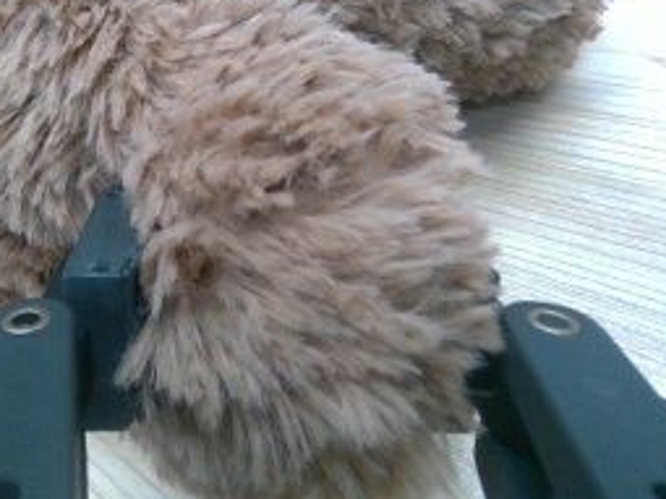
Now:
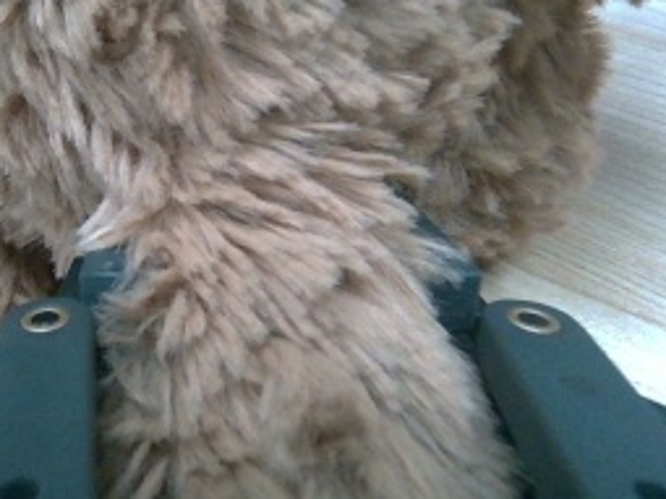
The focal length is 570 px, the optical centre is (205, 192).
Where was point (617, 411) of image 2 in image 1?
on the gripper
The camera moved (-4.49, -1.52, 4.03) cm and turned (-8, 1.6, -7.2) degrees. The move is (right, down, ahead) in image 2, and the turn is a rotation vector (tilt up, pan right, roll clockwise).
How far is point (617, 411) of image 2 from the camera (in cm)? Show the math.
Match in image 1: it moves with the camera, so can't triangulate
Estimated depth ≈ 5.5 cm
